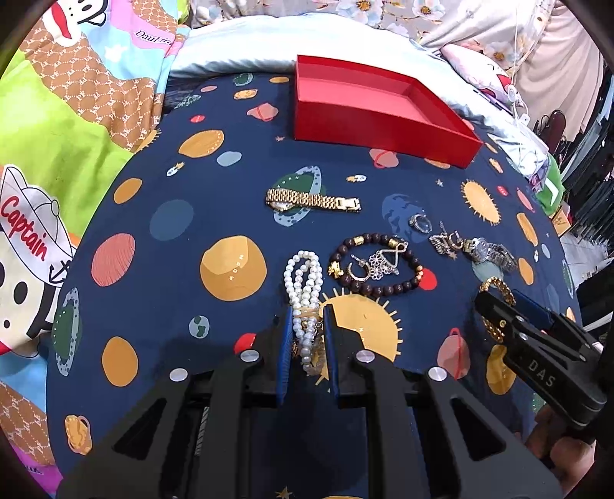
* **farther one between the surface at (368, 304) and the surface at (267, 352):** the surface at (368, 304)
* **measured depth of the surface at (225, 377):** 0.07 m
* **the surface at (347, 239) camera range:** 0.18 m
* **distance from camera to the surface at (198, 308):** 0.14 m
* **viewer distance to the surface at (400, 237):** 0.19 m
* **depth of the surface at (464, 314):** 0.16 m
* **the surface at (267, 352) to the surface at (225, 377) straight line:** 0.02 m
